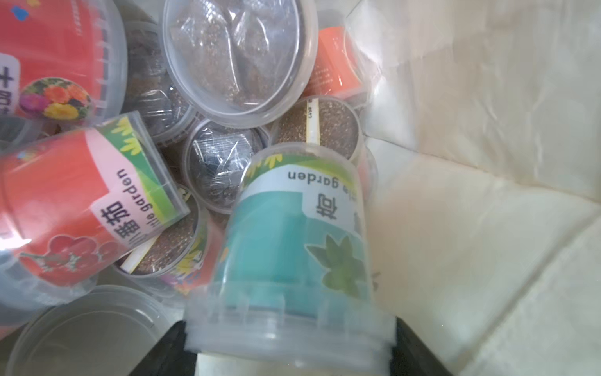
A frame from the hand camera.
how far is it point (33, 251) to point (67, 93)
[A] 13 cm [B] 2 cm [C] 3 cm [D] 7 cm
[D] 7 cm
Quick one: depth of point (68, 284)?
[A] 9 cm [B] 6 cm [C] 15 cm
[A] 9 cm
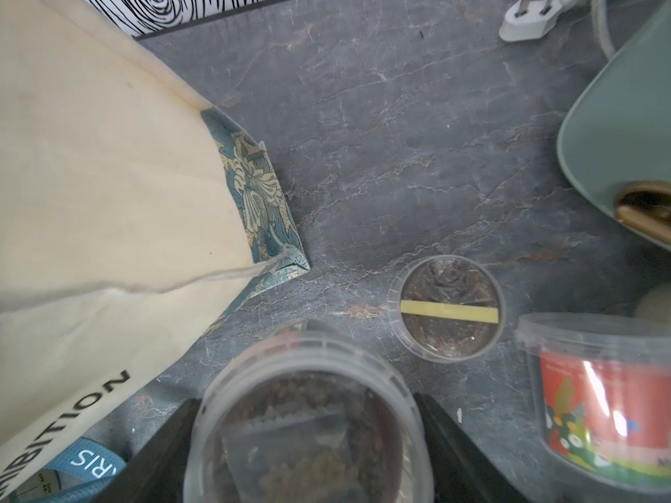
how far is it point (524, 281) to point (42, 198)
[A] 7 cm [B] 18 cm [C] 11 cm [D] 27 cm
[D] 27 cm
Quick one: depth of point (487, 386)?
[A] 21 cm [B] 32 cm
[A] 21 cm
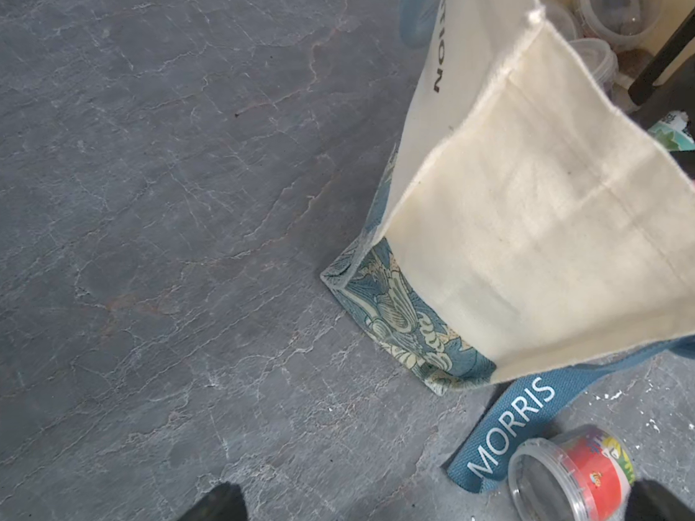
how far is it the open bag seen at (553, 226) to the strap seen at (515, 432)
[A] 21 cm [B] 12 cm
[A] 21 cm
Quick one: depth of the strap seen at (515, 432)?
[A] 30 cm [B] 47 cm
[A] 30 cm
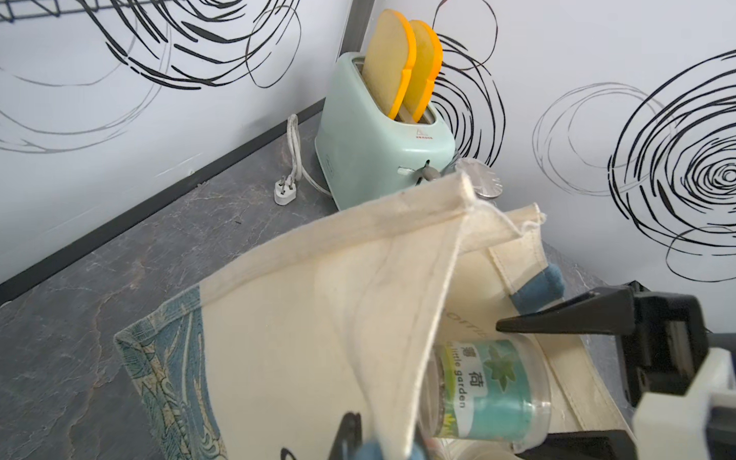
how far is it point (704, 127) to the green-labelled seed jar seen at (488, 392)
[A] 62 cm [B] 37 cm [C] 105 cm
[A] 62 cm
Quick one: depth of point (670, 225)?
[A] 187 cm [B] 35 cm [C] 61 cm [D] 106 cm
[C] 61 cm
